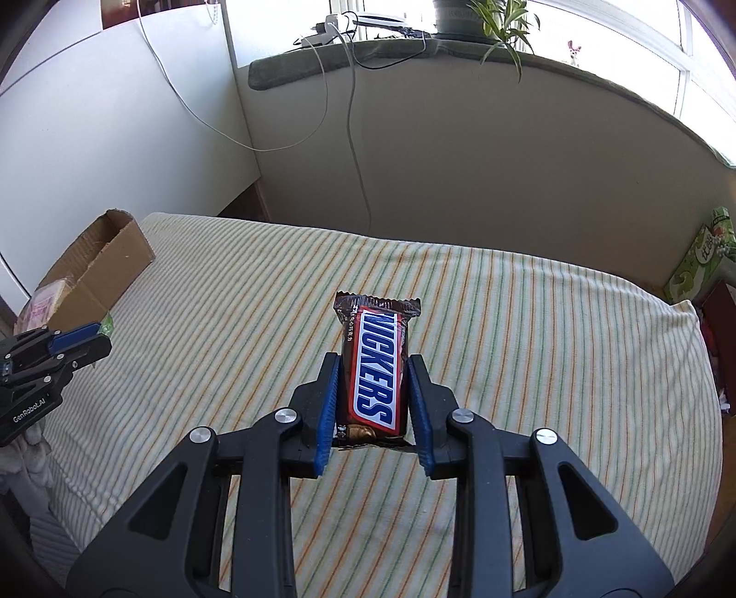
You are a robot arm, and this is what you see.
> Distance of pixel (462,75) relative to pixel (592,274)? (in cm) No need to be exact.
About 39 centimeters.
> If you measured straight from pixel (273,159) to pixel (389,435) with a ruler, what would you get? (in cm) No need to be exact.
Best guess: 70 centimeters.
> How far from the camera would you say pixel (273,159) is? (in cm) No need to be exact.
Pixel (273,159) sits about 62 centimeters away.
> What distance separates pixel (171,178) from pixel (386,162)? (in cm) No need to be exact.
That's roughly 44 centimeters.
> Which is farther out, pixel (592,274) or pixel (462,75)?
The more distant is pixel (462,75).
